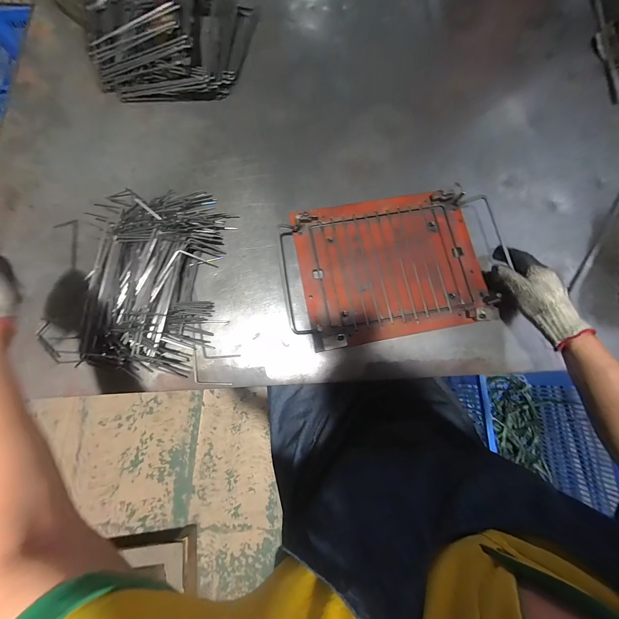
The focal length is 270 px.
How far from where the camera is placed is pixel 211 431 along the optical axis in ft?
3.493

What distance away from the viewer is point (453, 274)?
18.42 inches

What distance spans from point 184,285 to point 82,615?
0.373 metres

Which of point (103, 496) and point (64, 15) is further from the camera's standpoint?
point (103, 496)

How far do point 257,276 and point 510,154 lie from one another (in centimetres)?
51.4

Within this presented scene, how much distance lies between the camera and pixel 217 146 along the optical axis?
522 millimetres

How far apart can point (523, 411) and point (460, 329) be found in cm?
97.5

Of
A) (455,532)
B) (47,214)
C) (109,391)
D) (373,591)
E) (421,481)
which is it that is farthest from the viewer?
(47,214)

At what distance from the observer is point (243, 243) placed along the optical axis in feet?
1.572

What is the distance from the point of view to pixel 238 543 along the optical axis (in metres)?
0.978

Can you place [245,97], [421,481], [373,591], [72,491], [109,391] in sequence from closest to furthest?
[373,591], [421,481], [109,391], [245,97], [72,491]

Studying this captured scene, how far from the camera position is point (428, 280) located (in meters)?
0.464

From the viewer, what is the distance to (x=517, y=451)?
1.065m

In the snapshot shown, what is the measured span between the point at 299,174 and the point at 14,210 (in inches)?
20.08

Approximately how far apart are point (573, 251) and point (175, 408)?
126.7 cm

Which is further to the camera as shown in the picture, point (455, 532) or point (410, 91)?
point (410, 91)

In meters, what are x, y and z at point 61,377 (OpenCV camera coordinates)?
(-0.379, 0.104, 0.418)

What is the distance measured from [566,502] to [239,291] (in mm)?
464

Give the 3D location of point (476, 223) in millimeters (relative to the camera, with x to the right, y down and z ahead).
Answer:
(309, -159, 508)

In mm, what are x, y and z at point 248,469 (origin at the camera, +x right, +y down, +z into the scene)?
(-232, 605, 1035)

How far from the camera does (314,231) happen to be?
0.473m

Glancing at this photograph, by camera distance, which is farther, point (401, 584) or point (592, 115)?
point (592, 115)

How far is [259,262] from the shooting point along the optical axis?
1.554 feet
